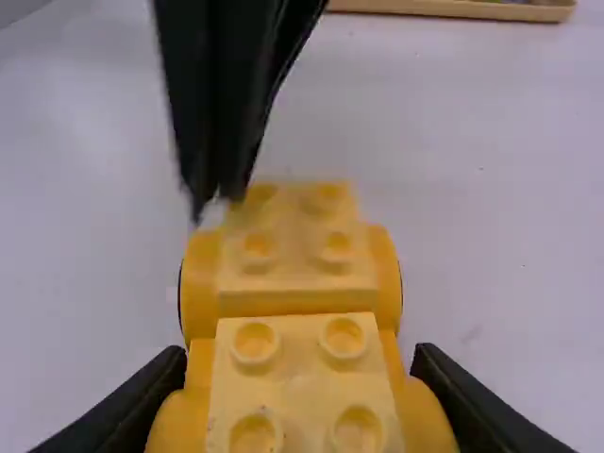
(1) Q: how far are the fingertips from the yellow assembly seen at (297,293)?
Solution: 28 millimetres
